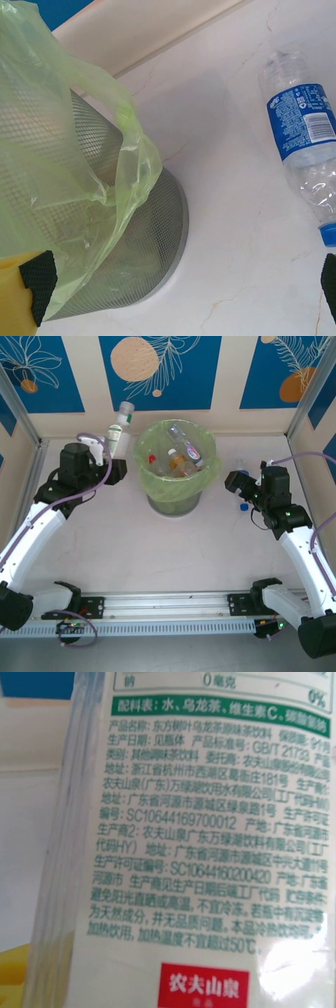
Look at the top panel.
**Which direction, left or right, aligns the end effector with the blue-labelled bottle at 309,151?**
right

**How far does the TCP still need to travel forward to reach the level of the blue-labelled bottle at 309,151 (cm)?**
18.8 cm

